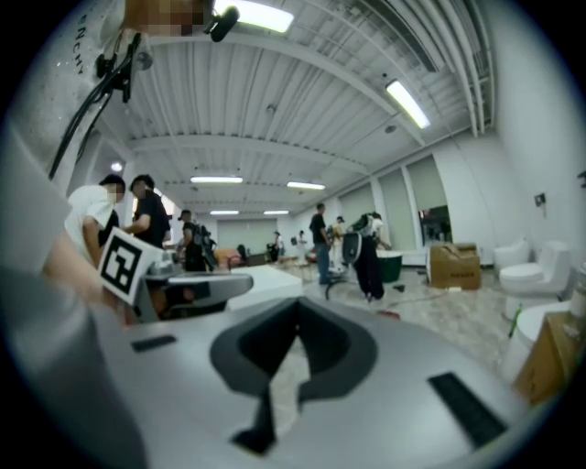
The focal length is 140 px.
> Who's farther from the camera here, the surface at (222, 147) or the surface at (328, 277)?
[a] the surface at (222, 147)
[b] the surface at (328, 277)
[b]
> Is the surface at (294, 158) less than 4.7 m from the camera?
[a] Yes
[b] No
[a]
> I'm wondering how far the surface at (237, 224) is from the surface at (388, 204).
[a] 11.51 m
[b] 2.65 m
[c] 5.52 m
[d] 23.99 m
[c]
